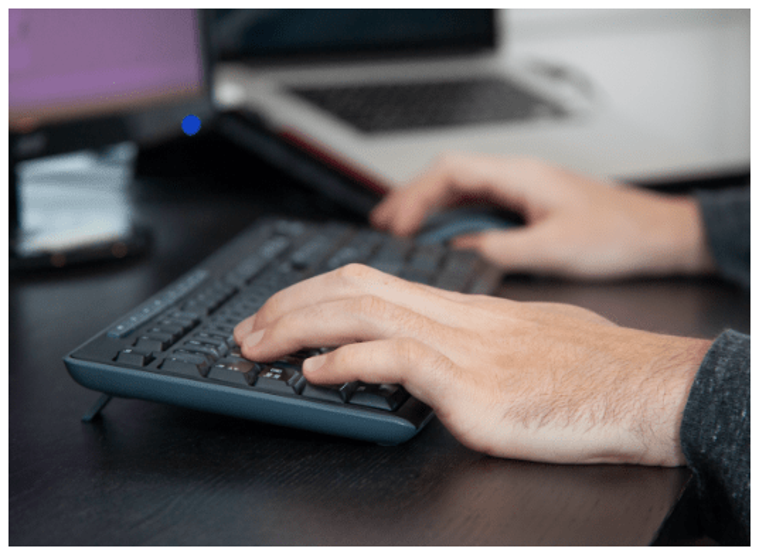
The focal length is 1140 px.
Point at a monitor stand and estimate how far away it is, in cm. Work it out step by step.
Pixel: (72, 210)
Edge pixels: (10, 235), (130, 179)
Size in the image = √((130 − 10)² + (235 − 179)²) = 132 px
Real size ≈ 9.0 cm
Depth = focal length × real size ÷ size in the image = 1140 × 9.0 ÷ 132 = 77.7 cm
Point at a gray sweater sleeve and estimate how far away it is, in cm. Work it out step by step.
Pixel: (720, 438)
Edge pixels: (720, 336), (722, 542)
Size in the image = √((722 − 720)² + (542 − 336)²) = 206 px
Real size ≈ 9.1 cm
Depth = focal length × real size ÷ size in the image = 1140 × 9.1 ÷ 206 = 50.4 cm
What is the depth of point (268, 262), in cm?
64.4
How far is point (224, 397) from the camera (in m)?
0.51
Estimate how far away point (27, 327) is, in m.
0.63
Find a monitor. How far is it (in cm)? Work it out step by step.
Pixel: (91, 116)
Edge pixels: (23, 266), (139, 12)
Size in the image = √((139 − 23)² + (266 − 12)²) = 279 px
Real size ≈ 18.5 cm
Depth = focal length × real size ÷ size in the image = 1140 × 18.5 ÷ 279 = 75.6 cm
